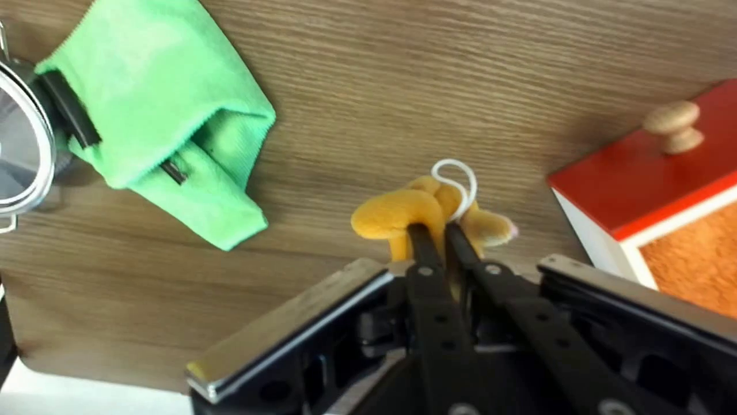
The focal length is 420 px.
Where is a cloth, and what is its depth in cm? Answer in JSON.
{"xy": [150, 98], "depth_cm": 25.3}
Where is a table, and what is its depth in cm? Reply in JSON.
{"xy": [345, 104], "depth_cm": 26.1}
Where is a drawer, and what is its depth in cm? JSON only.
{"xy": [622, 178], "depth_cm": 23.0}
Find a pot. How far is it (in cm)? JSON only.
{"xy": [23, 144], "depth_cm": 26.2}
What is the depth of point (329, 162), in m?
0.276
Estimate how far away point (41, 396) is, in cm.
38.0
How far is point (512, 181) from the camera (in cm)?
27.4
